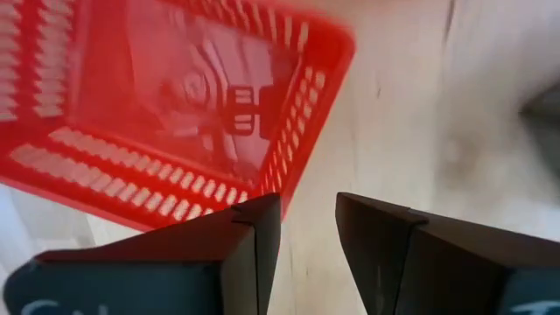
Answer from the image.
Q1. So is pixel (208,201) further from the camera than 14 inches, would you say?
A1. No

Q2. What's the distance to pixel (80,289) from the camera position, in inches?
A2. 1.4 inches

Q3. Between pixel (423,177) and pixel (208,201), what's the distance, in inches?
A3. 6.0 inches

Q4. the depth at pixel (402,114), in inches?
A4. 7.4 inches

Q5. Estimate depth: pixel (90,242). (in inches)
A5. 8.5 inches

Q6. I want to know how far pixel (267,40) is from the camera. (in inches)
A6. 6.9 inches

